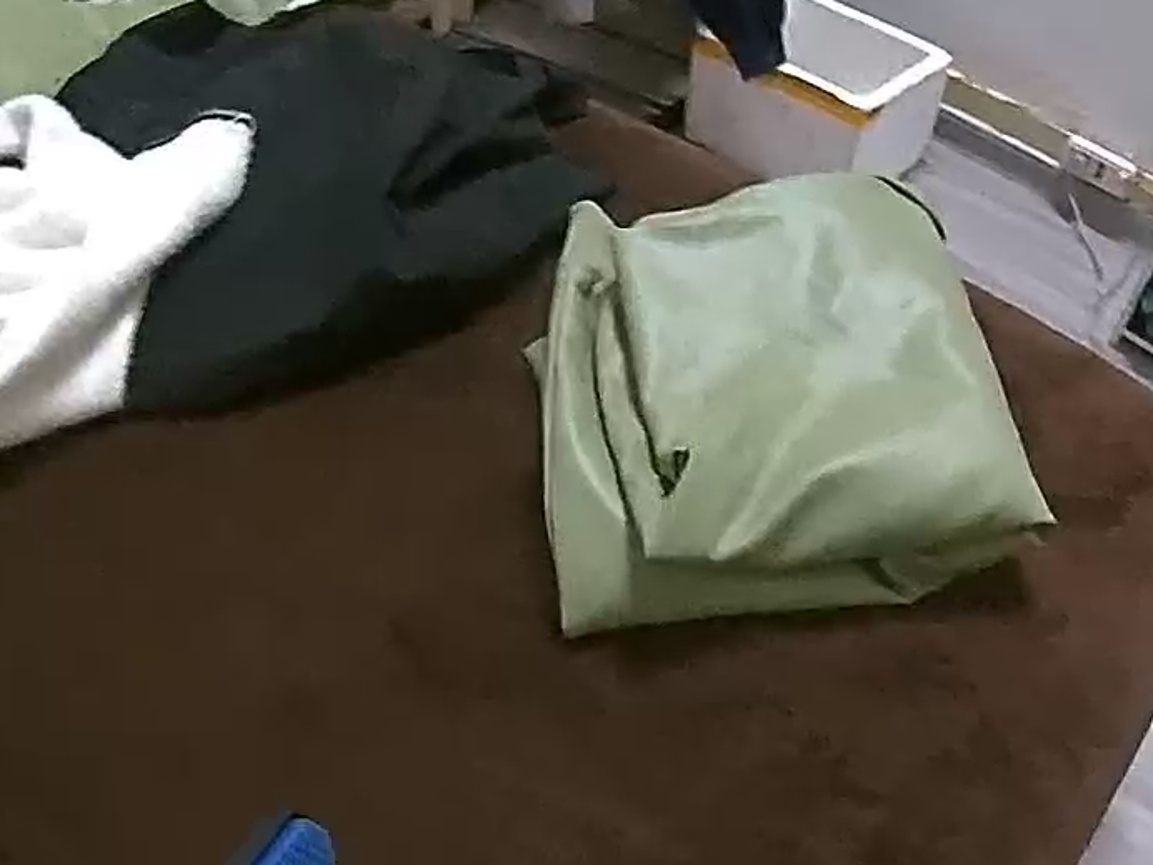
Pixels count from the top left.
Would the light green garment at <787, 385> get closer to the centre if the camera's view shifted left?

no

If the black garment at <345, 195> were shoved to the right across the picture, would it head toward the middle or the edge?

the middle

